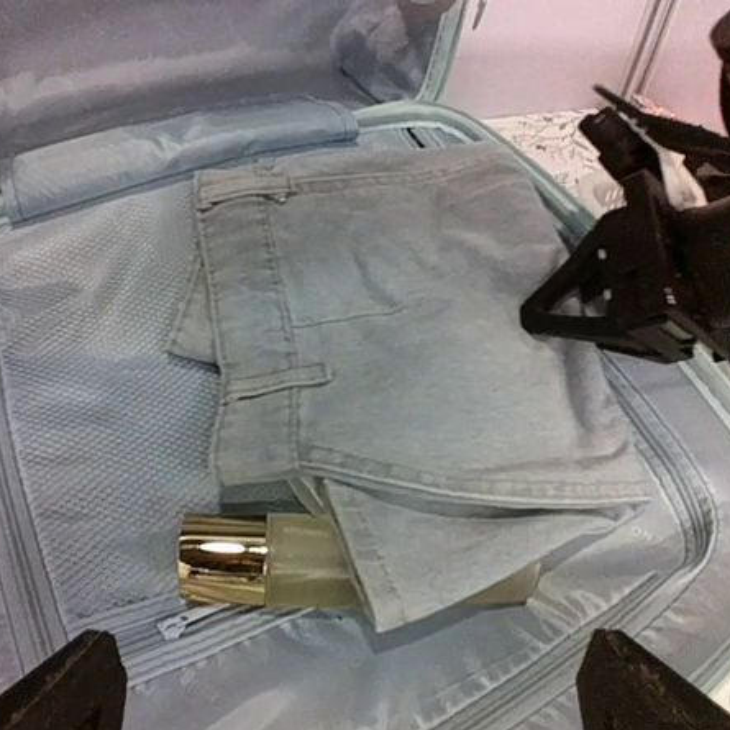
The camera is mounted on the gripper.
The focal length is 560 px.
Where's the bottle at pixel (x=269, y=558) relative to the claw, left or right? left
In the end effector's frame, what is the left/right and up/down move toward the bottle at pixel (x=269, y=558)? left 3.5 cm, then down 7.4 cm
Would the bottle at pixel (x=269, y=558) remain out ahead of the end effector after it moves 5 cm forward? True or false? true
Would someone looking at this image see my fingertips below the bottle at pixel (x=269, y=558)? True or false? true
